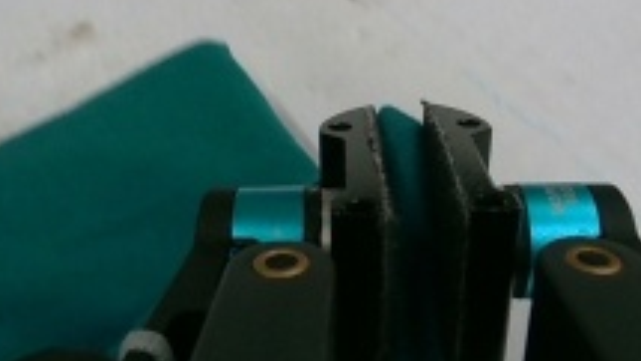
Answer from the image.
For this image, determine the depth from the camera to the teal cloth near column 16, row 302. The camera is 168 millimetres from the teal cloth near column 16, row 302.
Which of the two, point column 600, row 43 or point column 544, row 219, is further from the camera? Point column 600, row 43, it's more distant.
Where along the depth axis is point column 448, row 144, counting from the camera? About 103 millimetres from the camera.
